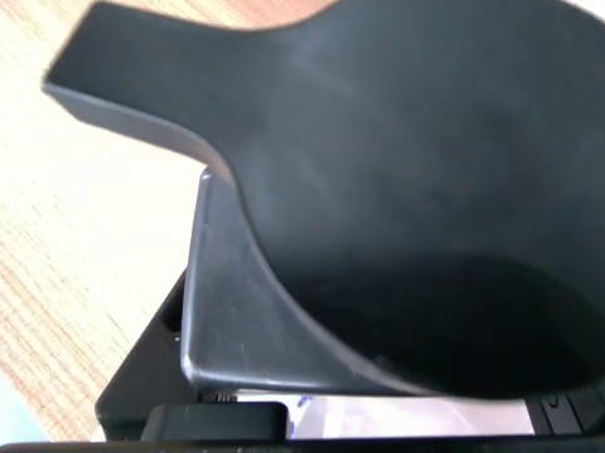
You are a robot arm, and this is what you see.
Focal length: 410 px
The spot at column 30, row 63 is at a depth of 0.271 metres.
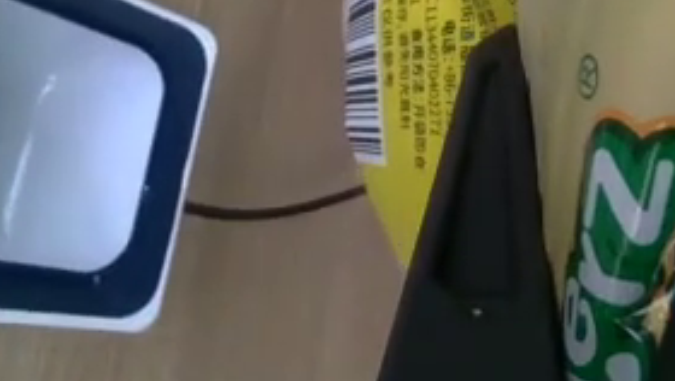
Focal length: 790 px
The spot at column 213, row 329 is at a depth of 0.328 metres.
